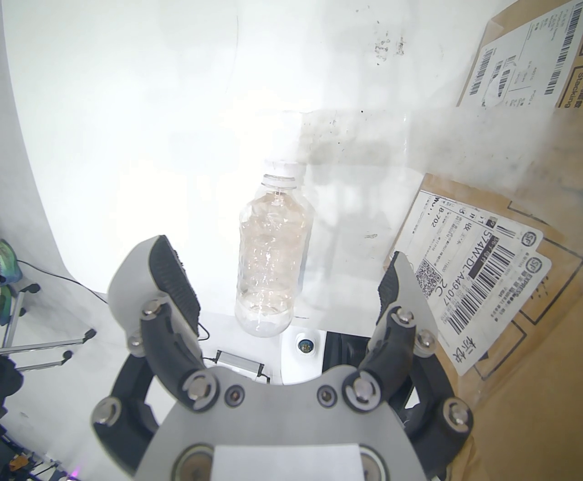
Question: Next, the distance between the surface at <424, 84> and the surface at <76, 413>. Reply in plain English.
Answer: The real-world distance between the surface at <424, 84> and the surface at <76, 413> is approximately 2817 mm.

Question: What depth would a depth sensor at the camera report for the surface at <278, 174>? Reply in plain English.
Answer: From the viewpoint of this photo, the surface at <278, 174> is 178 mm away.

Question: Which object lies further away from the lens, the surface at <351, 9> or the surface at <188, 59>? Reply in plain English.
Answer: Of the surface at <351, 9> and the surface at <188, 59>, the more remote from the camera is the surface at <188, 59>.

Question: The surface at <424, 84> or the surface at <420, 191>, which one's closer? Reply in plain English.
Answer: Depth-wise, of the surface at <420, 191> and the surface at <424, 84>, the nearer is the surface at <424, 84>.

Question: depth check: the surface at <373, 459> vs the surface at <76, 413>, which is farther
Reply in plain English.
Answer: From the camera's viewpoint, the farther of the surface at <373, 459> and the surface at <76, 413> is the surface at <76, 413>.

